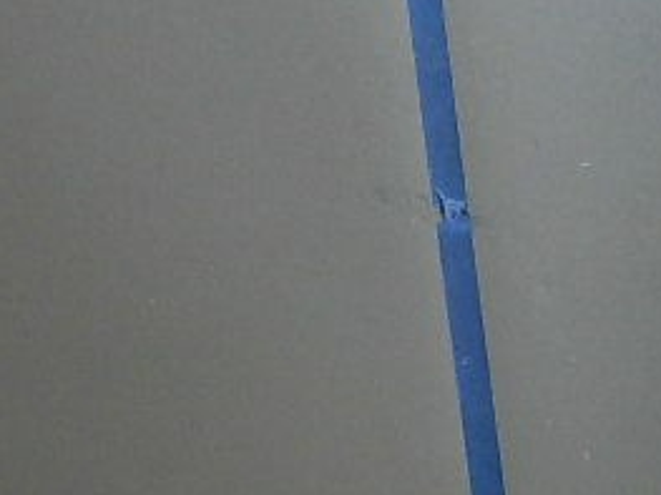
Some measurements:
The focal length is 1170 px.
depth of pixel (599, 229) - 13.1 inches
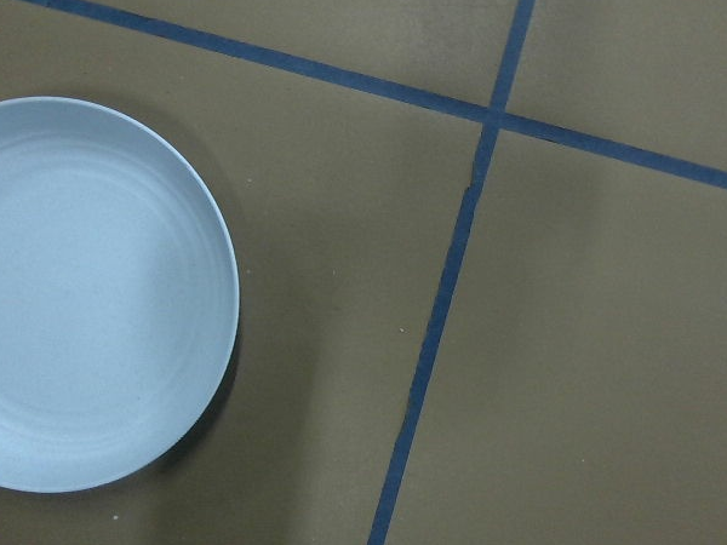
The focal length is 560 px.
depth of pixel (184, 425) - 12.8 inches
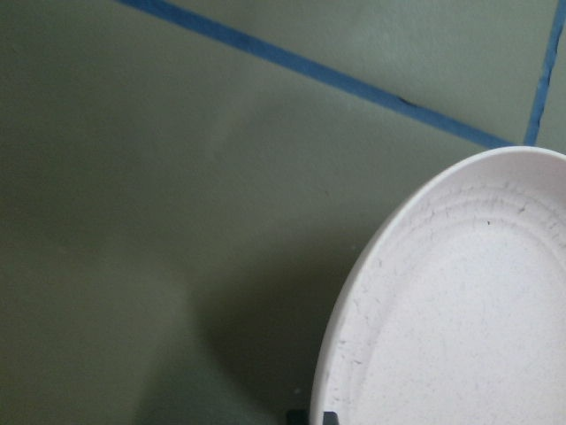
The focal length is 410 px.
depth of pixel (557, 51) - 11.6 inches
